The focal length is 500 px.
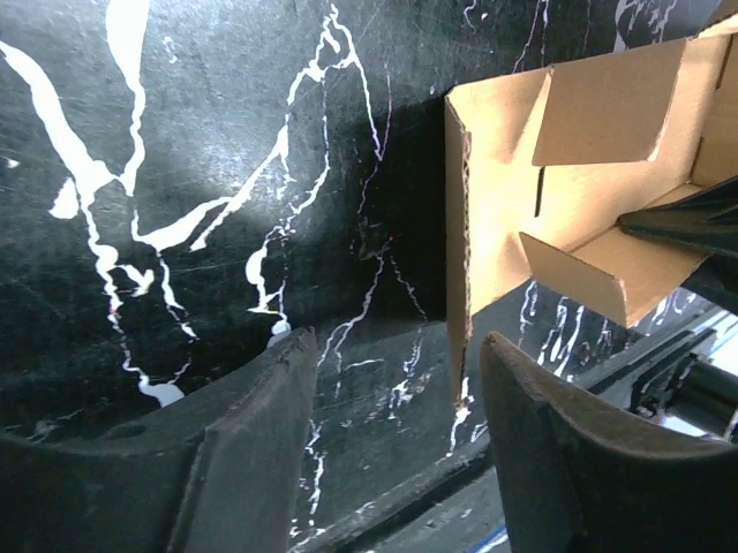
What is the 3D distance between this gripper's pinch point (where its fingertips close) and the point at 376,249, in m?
0.03

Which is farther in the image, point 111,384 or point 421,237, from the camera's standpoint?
point 421,237

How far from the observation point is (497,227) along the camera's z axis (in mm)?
195

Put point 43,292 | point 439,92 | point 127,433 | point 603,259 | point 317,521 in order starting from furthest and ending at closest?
1. point 603,259
2. point 317,521
3. point 439,92
4. point 43,292
5. point 127,433

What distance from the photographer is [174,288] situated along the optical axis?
0.12m

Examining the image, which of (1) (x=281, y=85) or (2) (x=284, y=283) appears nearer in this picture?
(1) (x=281, y=85)

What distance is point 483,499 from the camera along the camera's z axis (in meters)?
0.29

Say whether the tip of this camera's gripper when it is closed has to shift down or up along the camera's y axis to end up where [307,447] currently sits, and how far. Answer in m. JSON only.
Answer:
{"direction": "down", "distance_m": 0.039}

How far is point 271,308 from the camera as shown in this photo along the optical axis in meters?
0.14

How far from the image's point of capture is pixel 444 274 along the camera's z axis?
185 millimetres

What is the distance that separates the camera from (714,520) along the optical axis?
0.131 feet

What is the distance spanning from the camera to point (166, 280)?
11.9cm

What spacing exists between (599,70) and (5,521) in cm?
18.8

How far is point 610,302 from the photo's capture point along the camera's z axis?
186mm

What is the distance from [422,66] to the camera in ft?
0.47

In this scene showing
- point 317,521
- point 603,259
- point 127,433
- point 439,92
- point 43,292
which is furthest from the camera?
point 603,259

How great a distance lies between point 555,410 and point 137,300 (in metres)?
0.09

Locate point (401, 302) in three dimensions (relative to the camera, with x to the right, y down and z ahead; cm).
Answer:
(1.2, 0.9, 17.4)

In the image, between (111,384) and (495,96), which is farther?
(495,96)

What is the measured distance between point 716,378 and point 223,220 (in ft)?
1.61

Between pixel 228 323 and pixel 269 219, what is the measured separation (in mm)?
29

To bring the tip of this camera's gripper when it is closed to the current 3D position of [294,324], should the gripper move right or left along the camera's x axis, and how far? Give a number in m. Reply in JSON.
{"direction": "left", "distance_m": 0.030}

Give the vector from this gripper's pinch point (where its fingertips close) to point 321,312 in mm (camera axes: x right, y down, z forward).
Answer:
(-22, -8, 4)

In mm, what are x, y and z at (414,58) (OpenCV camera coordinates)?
(13, -62, 140)

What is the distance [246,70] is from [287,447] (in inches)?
3.32

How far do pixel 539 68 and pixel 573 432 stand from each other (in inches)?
5.78

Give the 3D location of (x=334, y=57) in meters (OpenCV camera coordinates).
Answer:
(-0.008, -0.055, 0.125)
